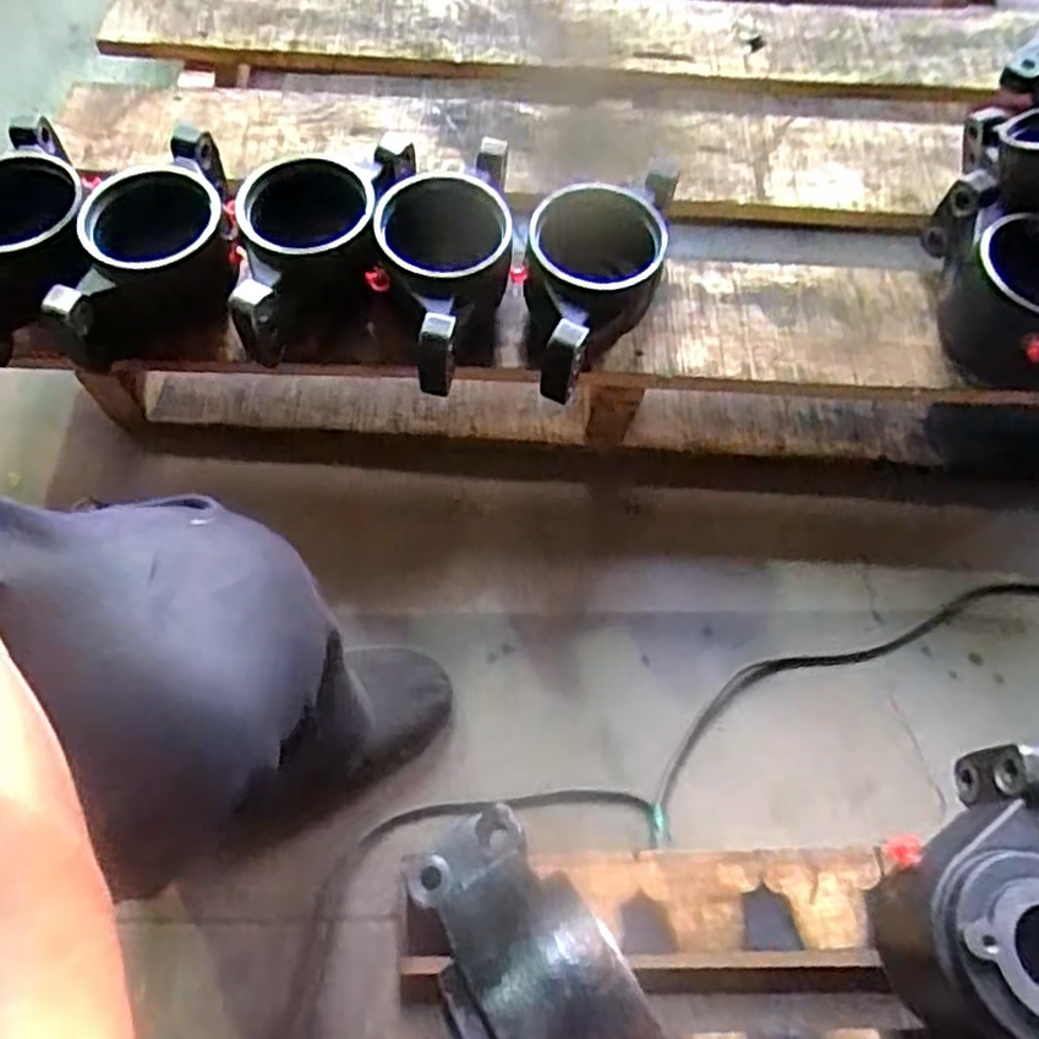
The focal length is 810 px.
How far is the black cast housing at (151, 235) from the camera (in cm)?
71.3
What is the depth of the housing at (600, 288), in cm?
70.9
